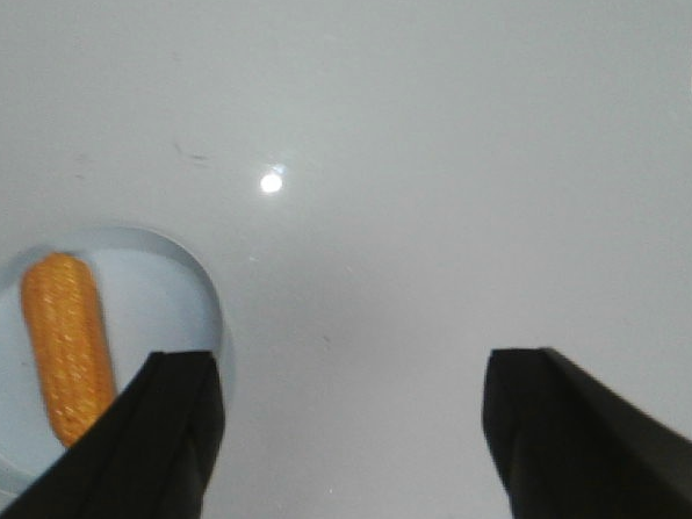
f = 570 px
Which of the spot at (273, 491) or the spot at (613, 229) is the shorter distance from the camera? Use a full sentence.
Between the spot at (273, 491) and the spot at (613, 229), the lens is nearest to the spot at (273, 491).
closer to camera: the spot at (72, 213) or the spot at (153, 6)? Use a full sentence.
In the comparison between the spot at (72, 213) and the spot at (153, 6), the closer to the camera is the spot at (72, 213).
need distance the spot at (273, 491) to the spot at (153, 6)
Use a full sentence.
The spot at (273, 491) and the spot at (153, 6) are 42.0 centimeters apart.
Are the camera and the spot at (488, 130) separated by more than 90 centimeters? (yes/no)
No.
